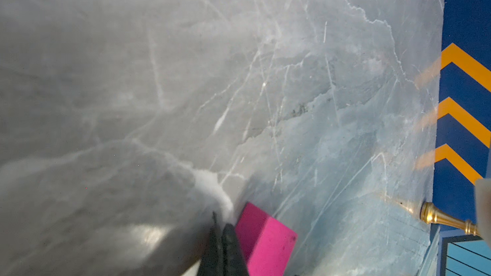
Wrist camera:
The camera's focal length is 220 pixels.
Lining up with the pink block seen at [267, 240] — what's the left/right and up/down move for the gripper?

1.9 cm to the right, 0.7 cm down.

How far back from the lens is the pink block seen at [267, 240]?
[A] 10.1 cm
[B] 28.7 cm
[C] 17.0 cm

A

